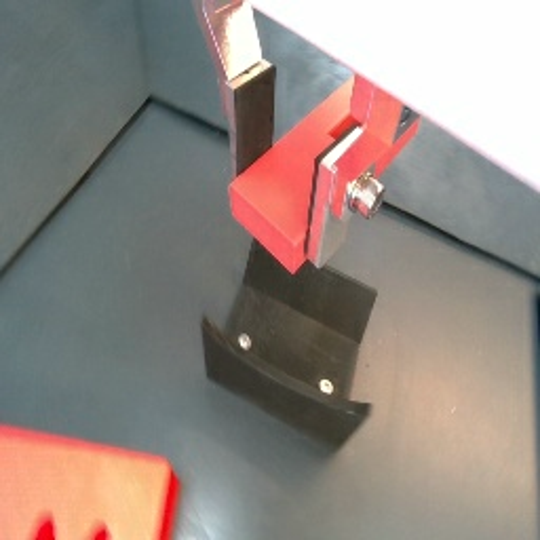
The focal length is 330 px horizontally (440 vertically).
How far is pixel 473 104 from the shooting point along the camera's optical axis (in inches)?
2.45

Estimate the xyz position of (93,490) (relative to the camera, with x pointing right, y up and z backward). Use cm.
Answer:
(-10.3, -9.9, -19.7)

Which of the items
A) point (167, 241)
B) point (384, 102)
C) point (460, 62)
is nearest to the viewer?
point (460, 62)

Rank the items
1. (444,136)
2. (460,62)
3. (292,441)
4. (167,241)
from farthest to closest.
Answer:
(444,136), (167,241), (292,441), (460,62)

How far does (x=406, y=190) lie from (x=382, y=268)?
0.267ft

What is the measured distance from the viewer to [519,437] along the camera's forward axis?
0.286 metres

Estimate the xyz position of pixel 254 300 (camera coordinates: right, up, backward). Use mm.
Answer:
(-9, -20, -315)

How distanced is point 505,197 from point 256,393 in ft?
1.048

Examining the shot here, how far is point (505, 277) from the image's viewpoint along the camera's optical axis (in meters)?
0.365

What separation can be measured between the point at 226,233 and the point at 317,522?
0.219 metres

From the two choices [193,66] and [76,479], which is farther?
[193,66]

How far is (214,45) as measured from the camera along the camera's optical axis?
0.128m

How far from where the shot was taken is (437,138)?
1.208 feet

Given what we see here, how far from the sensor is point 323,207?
0.117 m

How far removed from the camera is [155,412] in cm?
26.9

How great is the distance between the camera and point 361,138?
10.9cm

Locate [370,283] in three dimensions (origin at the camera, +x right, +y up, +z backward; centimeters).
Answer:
(11.1, -0.9, -34.4)

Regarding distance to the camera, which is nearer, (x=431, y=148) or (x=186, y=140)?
(x=431, y=148)

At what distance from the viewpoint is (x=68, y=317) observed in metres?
0.297

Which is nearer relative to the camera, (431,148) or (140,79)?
(431,148)

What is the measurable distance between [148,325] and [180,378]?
0.163 feet

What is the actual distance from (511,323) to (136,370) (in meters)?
0.370

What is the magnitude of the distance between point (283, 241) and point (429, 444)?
22.4 centimetres
